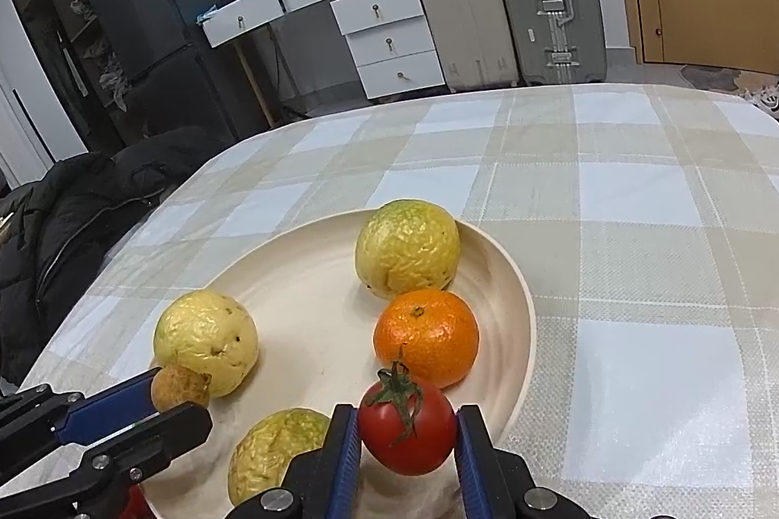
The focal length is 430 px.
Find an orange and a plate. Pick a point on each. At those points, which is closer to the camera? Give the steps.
Orange: pixel (426, 329), depth ≈ 16.4 cm
Plate: pixel (307, 302), depth ≈ 24.6 cm
Compare the depths: 16.4 < 24.6
Closer to the camera: orange
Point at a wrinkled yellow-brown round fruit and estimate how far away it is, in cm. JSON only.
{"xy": [203, 333], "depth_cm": 18.0}
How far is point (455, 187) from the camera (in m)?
0.298
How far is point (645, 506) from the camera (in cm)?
12.5
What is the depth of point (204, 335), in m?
0.180
